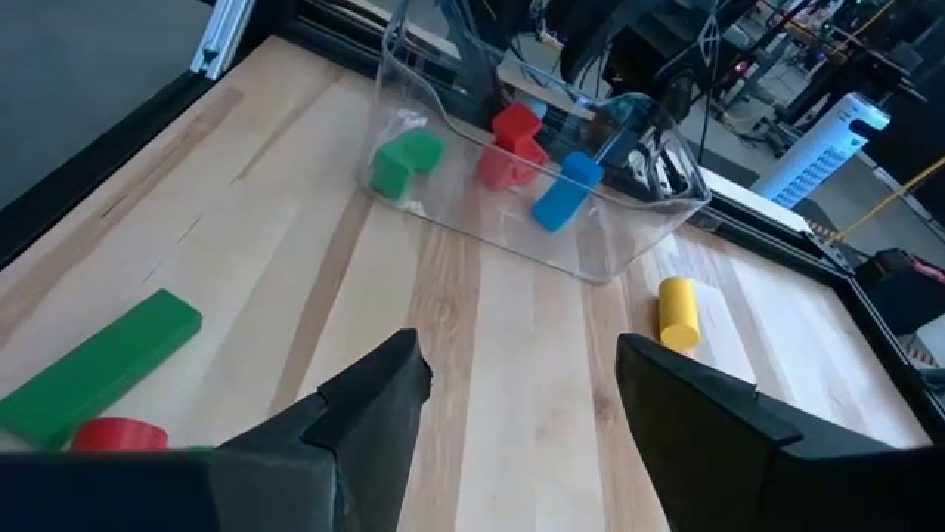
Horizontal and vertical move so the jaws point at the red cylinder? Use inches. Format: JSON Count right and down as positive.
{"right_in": -5.7, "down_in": 2.3}
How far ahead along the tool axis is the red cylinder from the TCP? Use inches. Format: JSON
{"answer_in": 1.7}
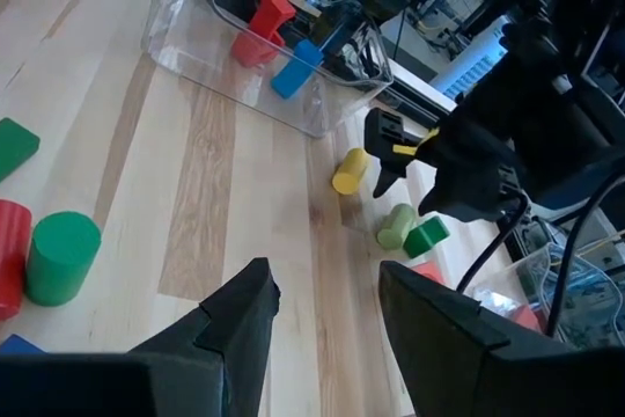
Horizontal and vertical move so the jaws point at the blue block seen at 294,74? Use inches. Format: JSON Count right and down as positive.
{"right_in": -0.5, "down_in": -1.9}
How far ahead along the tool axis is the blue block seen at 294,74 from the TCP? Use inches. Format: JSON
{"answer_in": 12.3}
